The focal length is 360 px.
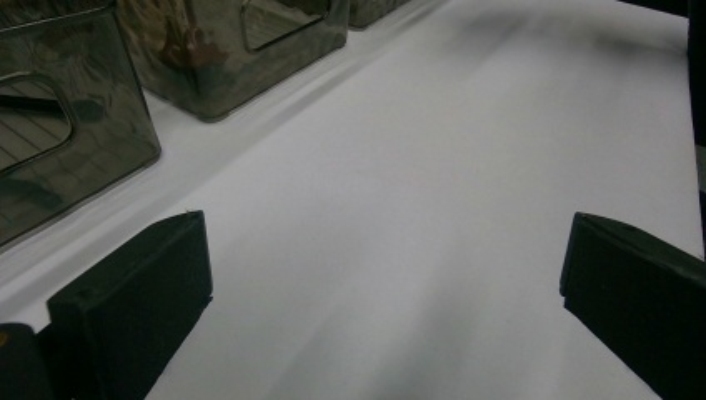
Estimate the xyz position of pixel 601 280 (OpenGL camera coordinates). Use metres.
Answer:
(0.051, -0.016, -0.073)

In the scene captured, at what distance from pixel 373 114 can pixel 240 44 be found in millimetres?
92

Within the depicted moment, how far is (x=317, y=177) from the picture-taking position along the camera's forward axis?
7.75 inches

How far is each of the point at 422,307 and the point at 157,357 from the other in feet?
0.347

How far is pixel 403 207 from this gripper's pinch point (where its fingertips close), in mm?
77

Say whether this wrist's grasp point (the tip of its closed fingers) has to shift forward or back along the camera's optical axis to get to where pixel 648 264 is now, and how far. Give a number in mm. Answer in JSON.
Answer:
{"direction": "back", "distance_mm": 50}

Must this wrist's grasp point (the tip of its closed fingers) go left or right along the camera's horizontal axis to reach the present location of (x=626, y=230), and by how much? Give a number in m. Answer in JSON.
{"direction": "right", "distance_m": 0.045}

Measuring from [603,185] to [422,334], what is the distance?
0.156 metres

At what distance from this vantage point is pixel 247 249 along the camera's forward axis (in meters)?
0.162

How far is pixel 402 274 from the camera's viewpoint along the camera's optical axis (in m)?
0.161

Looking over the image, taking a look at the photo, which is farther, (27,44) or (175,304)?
(27,44)

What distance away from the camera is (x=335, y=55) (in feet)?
0.958

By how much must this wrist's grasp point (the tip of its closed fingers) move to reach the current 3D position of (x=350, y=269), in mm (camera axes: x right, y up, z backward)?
(-11, -23, -47)

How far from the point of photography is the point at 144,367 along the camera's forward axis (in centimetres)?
6.6

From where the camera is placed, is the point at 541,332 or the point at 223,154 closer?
the point at 541,332

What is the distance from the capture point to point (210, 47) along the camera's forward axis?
7.52 inches

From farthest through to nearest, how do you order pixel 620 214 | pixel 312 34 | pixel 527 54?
pixel 527 54 → pixel 312 34 → pixel 620 214

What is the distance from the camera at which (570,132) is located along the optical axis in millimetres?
250

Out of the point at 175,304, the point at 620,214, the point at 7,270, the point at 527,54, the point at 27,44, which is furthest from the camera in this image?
the point at 527,54

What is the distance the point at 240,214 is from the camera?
0.175m

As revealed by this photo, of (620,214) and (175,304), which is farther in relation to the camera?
(620,214)

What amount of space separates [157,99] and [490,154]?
21.4cm

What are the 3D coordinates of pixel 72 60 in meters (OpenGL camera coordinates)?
(-0.108, 0.054, -0.138)

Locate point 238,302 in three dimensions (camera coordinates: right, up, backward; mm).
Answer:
(-46, -41, -145)

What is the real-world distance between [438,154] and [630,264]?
0.159 metres

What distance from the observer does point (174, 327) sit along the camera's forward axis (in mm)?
75

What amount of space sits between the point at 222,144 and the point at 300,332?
0.398 feet
